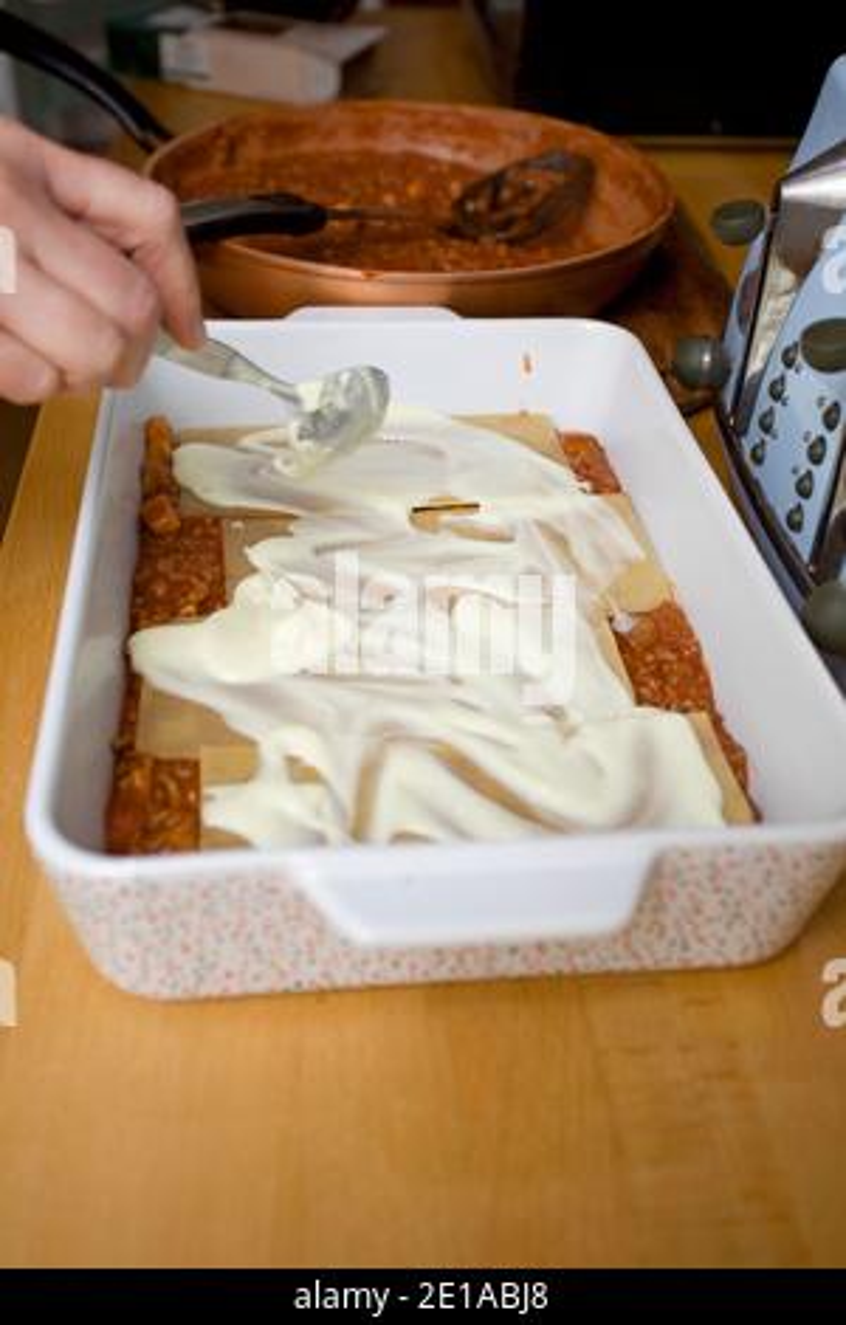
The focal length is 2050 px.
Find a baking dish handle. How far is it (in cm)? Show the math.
Pixel: (480, 895)
Edge pixels: (311, 900), (644, 886)
Span in pixels = √((644 - 311)² + (900 - 886)²) = 333 px
Actual span ≈ 10.0 cm
Depth = focal length · actual span / span in pixels = 2050 · 10.0 / 333 = 61.6 cm
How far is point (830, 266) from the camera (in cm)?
76.4
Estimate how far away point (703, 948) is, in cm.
66.3
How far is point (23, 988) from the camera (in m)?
0.668
